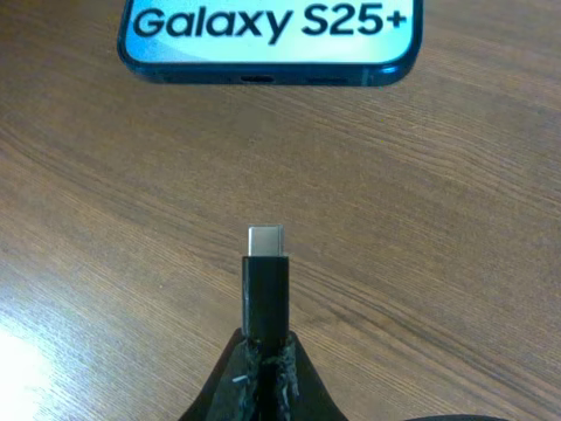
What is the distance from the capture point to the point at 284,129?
15.67 inches

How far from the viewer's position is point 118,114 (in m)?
0.434

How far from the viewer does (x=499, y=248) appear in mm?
330

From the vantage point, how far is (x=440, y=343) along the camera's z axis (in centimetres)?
31.1

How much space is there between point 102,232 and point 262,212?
167mm

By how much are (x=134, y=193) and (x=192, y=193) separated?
6.3cm

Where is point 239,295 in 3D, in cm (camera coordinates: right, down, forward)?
(-3.8, 7.7, 34.5)

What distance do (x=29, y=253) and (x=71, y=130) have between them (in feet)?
0.482

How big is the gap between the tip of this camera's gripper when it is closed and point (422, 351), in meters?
0.259

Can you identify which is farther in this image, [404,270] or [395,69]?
[404,270]

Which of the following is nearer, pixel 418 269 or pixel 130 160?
pixel 418 269

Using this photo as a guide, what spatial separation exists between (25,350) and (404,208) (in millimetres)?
383

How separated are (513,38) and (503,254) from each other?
23.6cm

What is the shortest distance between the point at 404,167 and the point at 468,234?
0.082 m

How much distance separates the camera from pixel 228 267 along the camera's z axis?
0.355 metres

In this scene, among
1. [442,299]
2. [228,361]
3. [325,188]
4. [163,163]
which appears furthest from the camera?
[163,163]

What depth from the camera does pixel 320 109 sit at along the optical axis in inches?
15.75

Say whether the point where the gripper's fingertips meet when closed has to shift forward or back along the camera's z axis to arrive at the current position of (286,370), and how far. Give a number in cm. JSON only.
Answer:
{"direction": "back", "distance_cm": 2.4}

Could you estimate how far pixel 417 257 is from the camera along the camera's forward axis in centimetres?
33.6

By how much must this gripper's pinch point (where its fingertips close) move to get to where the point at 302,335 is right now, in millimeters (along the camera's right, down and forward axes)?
(21, 72, 232)

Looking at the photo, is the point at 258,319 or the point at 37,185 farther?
the point at 37,185

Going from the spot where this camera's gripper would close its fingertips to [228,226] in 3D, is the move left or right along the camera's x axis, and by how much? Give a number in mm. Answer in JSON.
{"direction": "left", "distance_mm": 48}

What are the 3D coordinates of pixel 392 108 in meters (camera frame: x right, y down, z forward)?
(0.114, -0.104, 0.389)

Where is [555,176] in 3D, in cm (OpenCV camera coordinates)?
(24.8, -3.1, 34.4)

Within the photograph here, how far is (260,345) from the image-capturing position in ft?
0.273

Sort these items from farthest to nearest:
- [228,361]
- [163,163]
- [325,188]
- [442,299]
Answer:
[163,163] > [325,188] > [442,299] > [228,361]

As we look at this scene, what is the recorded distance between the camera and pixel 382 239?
0.345 meters
